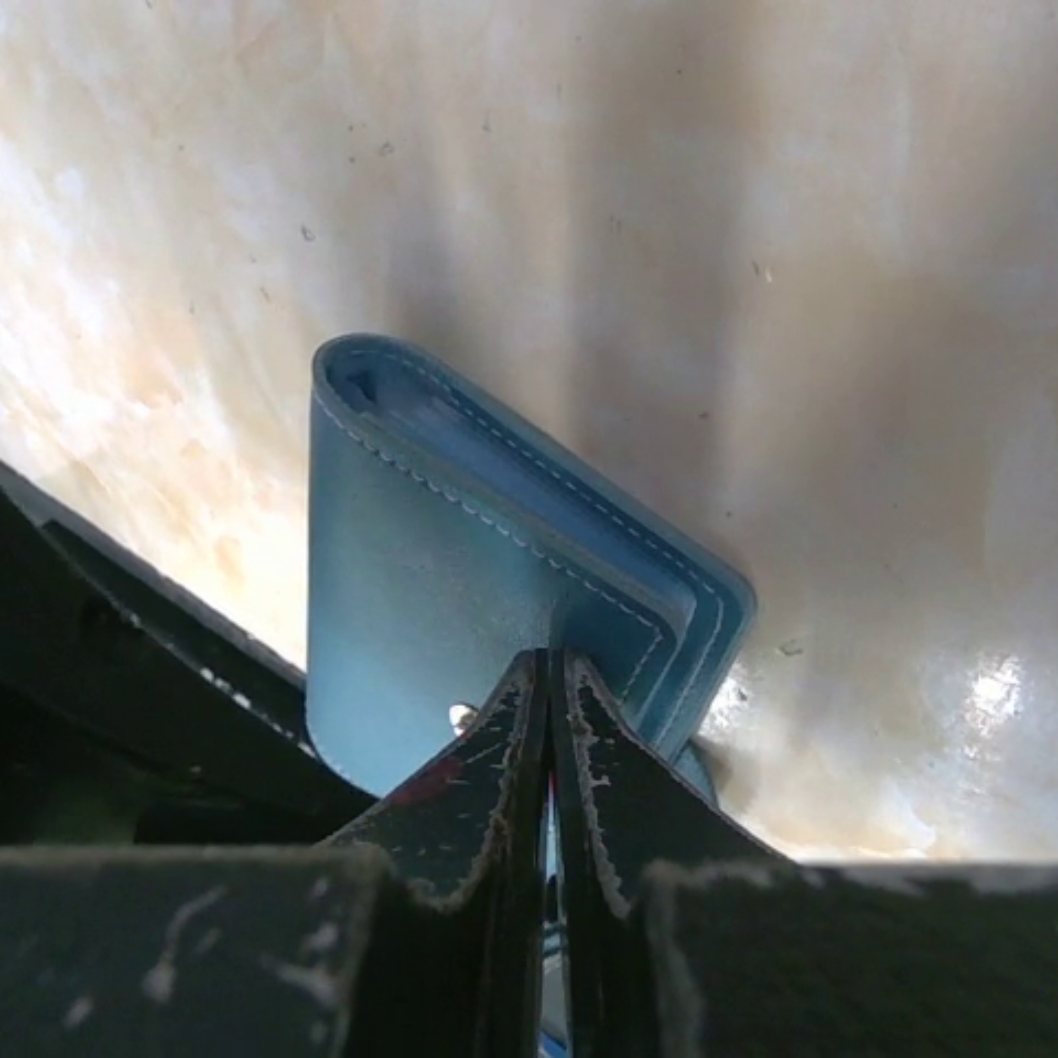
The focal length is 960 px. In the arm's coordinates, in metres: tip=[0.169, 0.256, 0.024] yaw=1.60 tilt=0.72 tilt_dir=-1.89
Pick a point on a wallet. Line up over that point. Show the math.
Wallet: at (486, 556)
Going straight down, the gripper lands at: (616, 614)
Offset right in the image ≈ -0.014 m
Offset up in the image ≈ 0.015 m
Image right, in the arm's axes = (cos(yaw), sin(yaw)) = (cos(1.60), sin(1.60)) = (-0.029, 1.000)
Image up, in the arm's axes = (-sin(yaw), cos(yaw)) = (-1.000, -0.029)
Move = offset right × image right + offset up × image up = -0.014 × (-0.029, 1.000) + 0.015 × (-1.000, -0.029) = (-0.015, -0.014) m
Goal = tip + move = (0.169, 0.256) + (-0.015, -0.014) = (0.154, 0.242) m
Length of the move = √((-0.015)² + (-0.014)²) = 0.021 m
Lined up before the move (within 0.02 m)? 0.021 ≥ 0.02, so no
